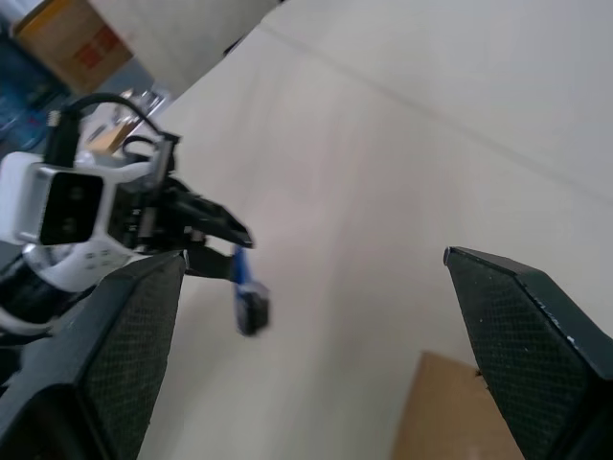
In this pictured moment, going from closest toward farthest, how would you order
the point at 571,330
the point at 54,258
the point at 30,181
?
1. the point at 571,330
2. the point at 30,181
3. the point at 54,258

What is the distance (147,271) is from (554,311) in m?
0.076

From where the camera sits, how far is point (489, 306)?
8.0 cm

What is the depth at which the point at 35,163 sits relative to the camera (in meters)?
0.191

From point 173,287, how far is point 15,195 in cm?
14.8

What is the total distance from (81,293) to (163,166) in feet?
0.469

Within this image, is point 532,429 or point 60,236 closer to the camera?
point 532,429

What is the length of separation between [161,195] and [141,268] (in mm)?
169

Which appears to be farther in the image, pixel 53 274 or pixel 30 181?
pixel 53 274

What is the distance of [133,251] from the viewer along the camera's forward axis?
9.44 inches

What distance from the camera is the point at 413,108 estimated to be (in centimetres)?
37.8

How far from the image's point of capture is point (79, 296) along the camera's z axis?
30.1 centimetres

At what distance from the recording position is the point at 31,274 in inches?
10.96

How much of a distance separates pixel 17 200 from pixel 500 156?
32.8cm

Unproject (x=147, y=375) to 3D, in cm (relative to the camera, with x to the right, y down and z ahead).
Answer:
(-3.0, 2.9, 7.5)

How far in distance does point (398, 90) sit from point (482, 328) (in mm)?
370

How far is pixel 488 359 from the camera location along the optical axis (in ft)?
0.264

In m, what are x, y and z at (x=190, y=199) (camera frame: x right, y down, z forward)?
(-0.069, -0.018, 0.238)

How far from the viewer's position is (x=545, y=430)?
63 millimetres

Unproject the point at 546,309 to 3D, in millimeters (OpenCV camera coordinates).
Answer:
(43, 14, 64)

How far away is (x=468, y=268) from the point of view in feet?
0.297

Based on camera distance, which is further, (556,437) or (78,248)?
(78,248)

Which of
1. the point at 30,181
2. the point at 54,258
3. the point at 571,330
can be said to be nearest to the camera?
the point at 571,330
